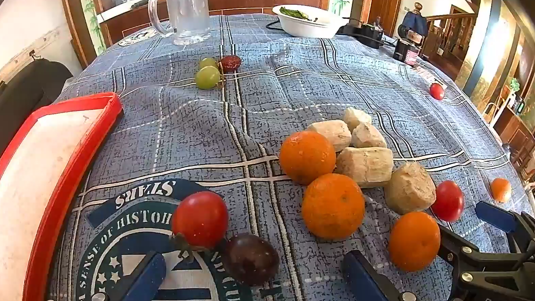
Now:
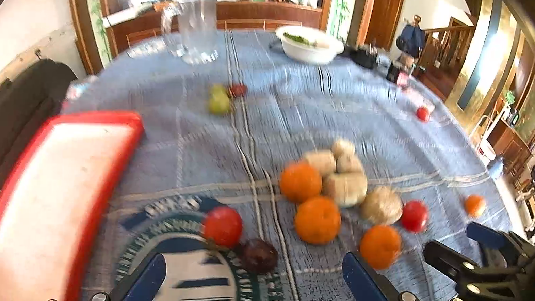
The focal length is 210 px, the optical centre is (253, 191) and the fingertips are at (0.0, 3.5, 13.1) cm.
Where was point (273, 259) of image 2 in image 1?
[270, 263]
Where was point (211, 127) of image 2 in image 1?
[197, 101]
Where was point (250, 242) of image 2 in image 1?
[237, 239]
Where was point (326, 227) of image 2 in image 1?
[345, 215]
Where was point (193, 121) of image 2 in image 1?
[177, 97]
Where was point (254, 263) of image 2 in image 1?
[240, 268]
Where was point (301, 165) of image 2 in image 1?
[306, 133]
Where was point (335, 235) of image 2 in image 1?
[356, 226]
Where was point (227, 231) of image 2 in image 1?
[205, 224]
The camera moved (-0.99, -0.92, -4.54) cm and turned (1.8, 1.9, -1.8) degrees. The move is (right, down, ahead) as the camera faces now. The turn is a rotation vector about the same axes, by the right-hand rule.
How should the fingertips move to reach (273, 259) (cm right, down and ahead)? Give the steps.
In image 1: (270, 263)
Lens distortion: small
Corrected for the turn = (270, 263) rotated by (-1.8, -1.9, 1.8) degrees = (261, 271)
Shift in x = 261 - 273 = -12 px
Pixels from centre = 261 - 253 = 8 px
Depth = (focal length * move right - pixels from centre * move ahead) / shift = (210 * (-0.99) - 8 * (-4.54)) / (-12) = (-207.9 - (-36.32)) / (-12) = -171.58 / (-12) = 14.3 cm
Right of the camera ≈ 1.4 cm
Down from the camera ≈ 4.8 cm
From the fingertips = (right, down, depth) - fingertips = (1.4, 4.8, 14.3) - (0.0, 3.5, 13.1) = (1.4, 1.3, 1.2) cm
Between the fingers? maybe
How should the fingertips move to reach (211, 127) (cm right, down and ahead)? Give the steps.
In image 1: (197, 101)
Lens distortion: too large to triangulate
Estimated depth ≈ 21.6 cm
Right of the camera ≈ -4.5 cm
Down from the camera ≈ -7.0 cm
From the fingertips = (right, down, depth) - fingertips = (-4.5, -7.0, 21.6) - (0.0, 3.5, 13.1) = (-4.5, -10.5, 8.5) cm
Between the fingers? no
